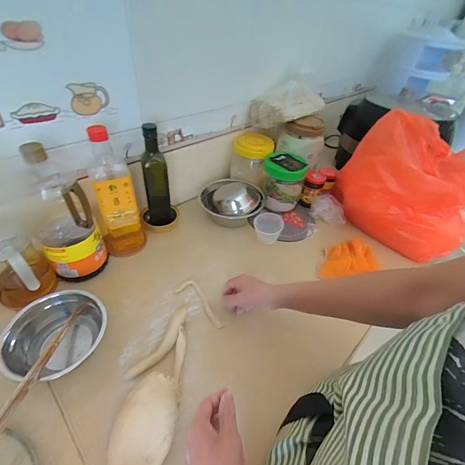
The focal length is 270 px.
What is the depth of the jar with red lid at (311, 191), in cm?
82.9
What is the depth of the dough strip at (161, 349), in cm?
49.1
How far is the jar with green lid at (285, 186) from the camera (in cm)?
79.3
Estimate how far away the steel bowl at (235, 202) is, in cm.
76.9
